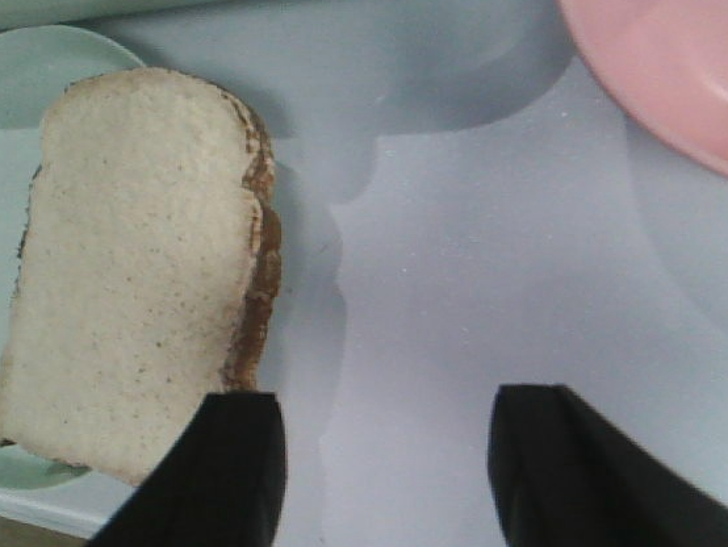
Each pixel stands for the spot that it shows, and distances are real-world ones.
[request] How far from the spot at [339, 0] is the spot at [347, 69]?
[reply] 2.7 cm
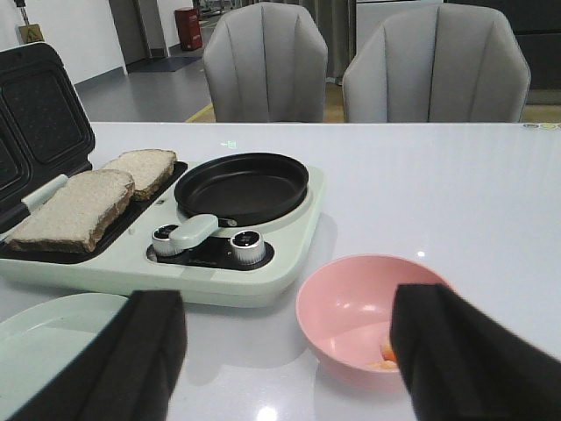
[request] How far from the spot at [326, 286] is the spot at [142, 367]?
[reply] 32.5 cm
